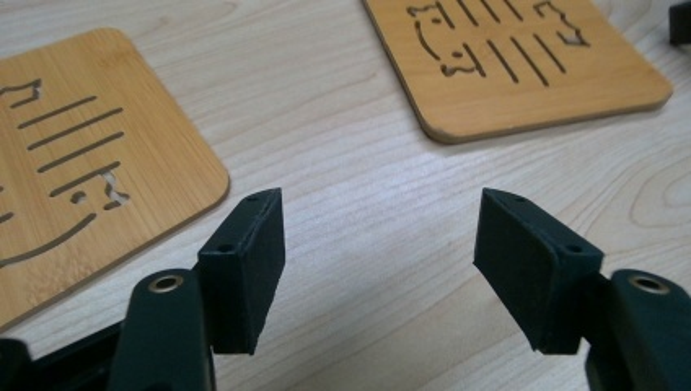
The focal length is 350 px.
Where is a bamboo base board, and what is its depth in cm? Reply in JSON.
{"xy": [514, 65], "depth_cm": 18.8}
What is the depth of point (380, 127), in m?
0.173
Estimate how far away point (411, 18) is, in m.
0.207
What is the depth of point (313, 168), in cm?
15.9
